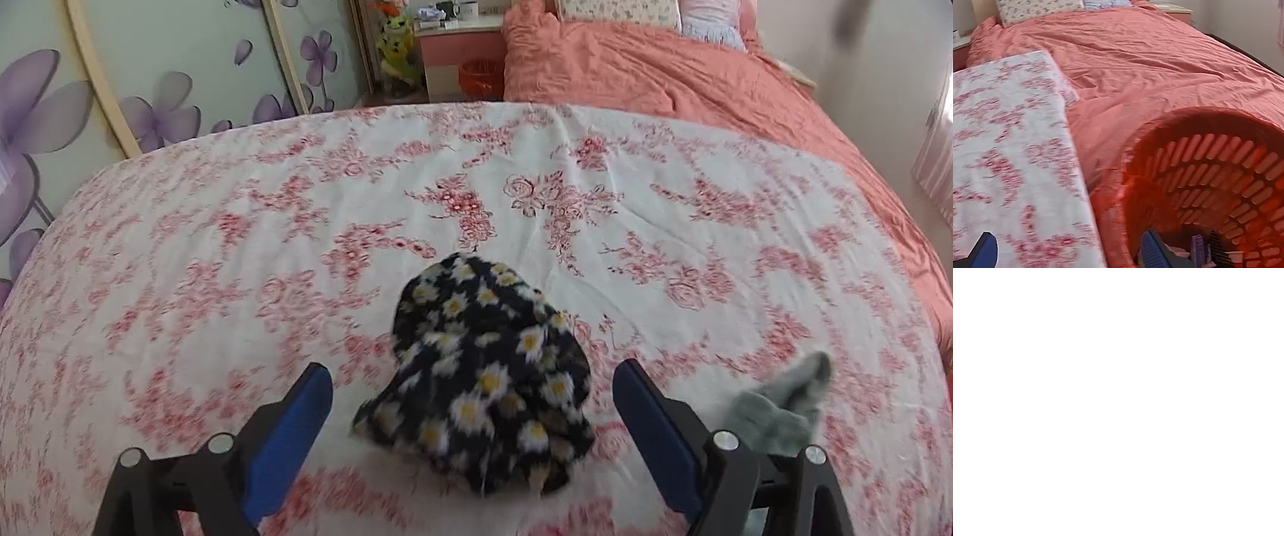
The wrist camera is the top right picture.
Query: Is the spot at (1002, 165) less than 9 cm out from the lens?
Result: no
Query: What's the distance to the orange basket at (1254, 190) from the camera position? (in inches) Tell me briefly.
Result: The orange basket at (1254, 190) is at a depth of 12.4 in.
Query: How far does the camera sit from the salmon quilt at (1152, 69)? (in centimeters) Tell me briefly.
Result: Measured from the camera, the salmon quilt at (1152, 69) is 97.5 cm away.
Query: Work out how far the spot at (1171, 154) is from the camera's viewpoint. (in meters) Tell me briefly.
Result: In camera coordinates, the spot at (1171, 154) has a depth of 0.299 m.
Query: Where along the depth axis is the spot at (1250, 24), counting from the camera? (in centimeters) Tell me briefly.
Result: The range from the camera to the spot at (1250, 24) is 224.2 cm.
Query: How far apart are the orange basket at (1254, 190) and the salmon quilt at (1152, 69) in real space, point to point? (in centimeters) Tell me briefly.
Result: distance from the orange basket at (1254, 190) to the salmon quilt at (1152, 69) is roughly 74.0 cm
